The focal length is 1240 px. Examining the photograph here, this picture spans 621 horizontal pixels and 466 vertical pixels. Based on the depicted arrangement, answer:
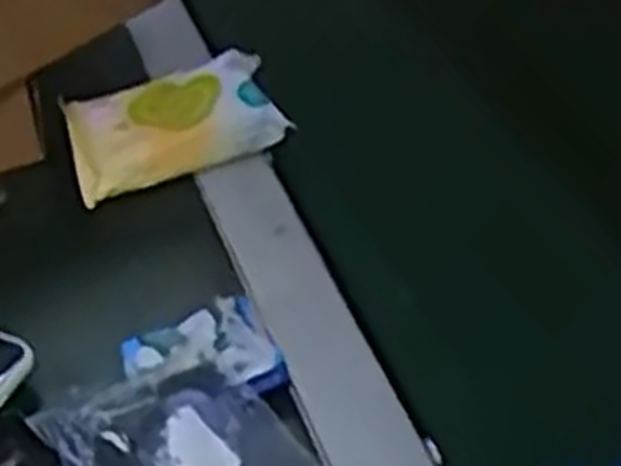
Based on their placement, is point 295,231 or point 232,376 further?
point 295,231

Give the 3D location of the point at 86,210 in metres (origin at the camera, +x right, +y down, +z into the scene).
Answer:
(-0.141, -0.014, 0.768)

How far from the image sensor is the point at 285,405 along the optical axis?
24.84 inches

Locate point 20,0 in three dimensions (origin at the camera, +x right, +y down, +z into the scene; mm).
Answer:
(-168, -134, 711)

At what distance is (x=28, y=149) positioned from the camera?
2.688 feet

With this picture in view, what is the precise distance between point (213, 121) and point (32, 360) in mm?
219

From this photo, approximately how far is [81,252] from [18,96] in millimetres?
107

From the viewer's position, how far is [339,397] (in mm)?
760

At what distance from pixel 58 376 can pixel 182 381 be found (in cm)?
7.8

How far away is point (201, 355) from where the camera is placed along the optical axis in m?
0.626

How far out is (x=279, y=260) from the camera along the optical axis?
2.414 feet

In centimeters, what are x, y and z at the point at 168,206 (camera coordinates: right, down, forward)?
(-9.0, -1.6, 77.3)

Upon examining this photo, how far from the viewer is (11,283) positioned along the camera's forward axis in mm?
739

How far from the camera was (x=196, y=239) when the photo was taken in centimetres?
74.2

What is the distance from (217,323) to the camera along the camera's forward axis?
0.636 meters

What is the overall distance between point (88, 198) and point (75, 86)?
0.091 metres

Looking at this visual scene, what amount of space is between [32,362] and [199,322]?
92 mm

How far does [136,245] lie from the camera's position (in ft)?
2.468

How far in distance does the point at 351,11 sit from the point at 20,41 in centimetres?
24.1
